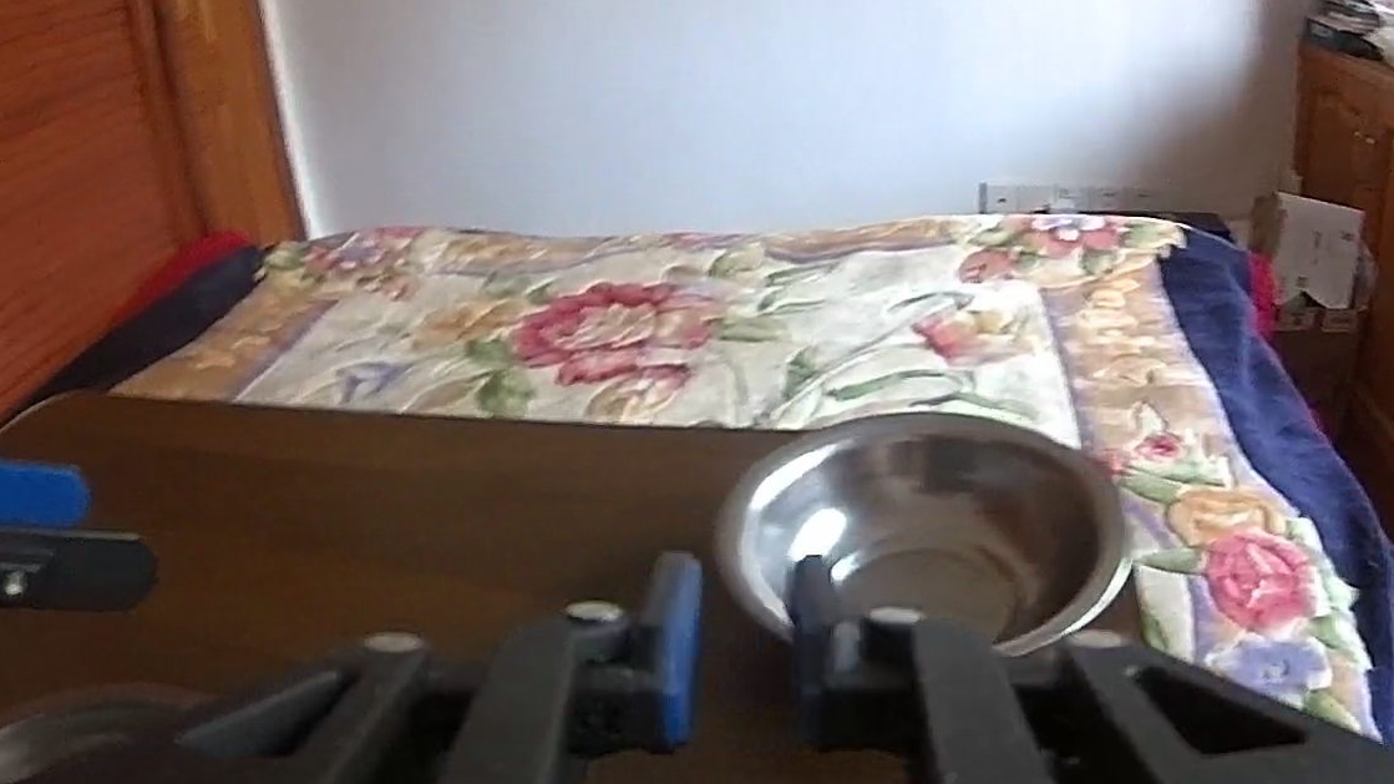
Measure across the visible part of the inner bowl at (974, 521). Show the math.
Actual size ≈ 12.8 cm
Edge pixels: (722, 513), (1127, 545)
Apparent size = √((1127 − 722)² + (545 − 513)²) = 406 px
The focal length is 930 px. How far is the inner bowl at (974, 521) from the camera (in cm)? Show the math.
Distance from the camera = focal length × actual size ÷ apparent size = 930 × 12.8 ÷ 406 = 29.3 cm
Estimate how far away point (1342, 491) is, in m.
0.73
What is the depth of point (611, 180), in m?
2.13
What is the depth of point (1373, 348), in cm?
144.1
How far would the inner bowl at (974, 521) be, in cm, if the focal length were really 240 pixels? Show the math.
Distance from the camera = focal length × actual size ÷ apparent size = 240 × 12.8 ÷ 406 = 7.6 cm
